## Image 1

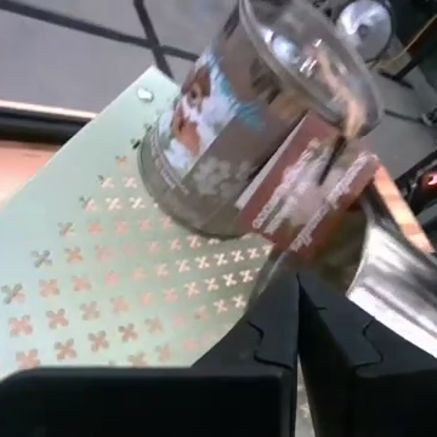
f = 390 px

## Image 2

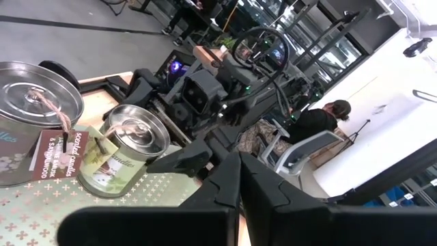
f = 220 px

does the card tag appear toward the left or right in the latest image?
Left
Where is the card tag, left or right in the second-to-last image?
Right
